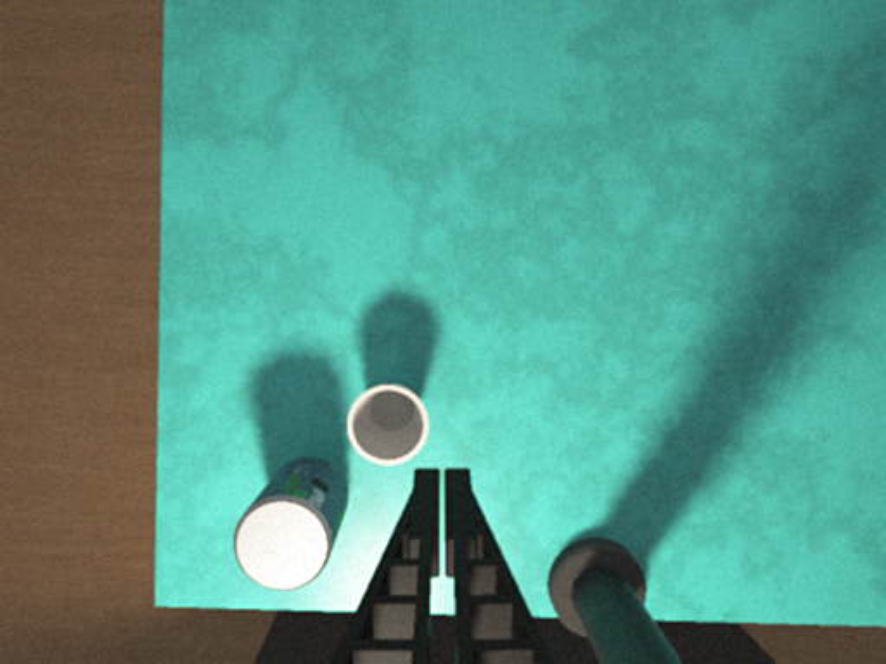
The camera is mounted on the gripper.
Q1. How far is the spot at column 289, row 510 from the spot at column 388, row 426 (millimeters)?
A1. ~129 mm

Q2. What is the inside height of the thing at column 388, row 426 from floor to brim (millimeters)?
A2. ~65 mm

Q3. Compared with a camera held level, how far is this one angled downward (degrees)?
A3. ~86°

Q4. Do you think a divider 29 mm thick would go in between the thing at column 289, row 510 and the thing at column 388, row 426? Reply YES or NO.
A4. YES

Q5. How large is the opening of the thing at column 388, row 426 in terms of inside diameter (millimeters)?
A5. ~58 mm

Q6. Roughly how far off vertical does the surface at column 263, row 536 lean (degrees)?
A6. ~90°

